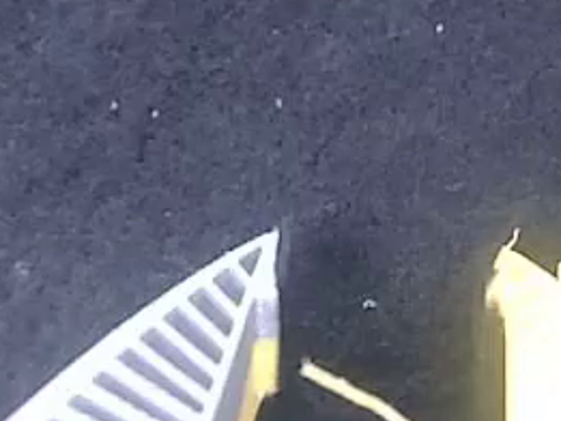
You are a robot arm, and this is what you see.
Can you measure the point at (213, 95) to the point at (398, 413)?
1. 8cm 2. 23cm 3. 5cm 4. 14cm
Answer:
3. 5cm
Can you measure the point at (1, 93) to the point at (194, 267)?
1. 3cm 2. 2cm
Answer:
1. 3cm
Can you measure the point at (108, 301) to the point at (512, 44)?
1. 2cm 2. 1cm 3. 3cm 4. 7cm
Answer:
4. 7cm
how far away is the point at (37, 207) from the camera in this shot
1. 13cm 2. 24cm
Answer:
1. 13cm
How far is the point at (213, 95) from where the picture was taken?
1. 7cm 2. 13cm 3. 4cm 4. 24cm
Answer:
2. 13cm
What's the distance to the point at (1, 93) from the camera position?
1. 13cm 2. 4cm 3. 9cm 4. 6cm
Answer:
1. 13cm
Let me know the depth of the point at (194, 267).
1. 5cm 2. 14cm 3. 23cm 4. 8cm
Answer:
2. 14cm
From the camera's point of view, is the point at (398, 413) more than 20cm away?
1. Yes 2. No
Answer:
2. No
